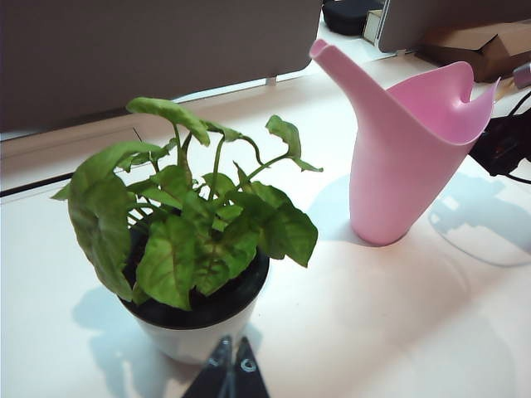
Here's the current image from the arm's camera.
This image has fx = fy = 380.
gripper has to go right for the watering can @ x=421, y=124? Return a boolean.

True

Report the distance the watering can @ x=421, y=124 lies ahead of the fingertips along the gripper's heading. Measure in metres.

0.275 m

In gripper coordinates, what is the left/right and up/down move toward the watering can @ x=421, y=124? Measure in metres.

Right 0.143 m; down 0.029 m

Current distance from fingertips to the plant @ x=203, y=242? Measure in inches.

6.2 in

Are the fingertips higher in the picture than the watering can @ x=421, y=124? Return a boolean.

False

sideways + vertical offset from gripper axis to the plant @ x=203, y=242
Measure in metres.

Left 0.037 m; down 0.065 m

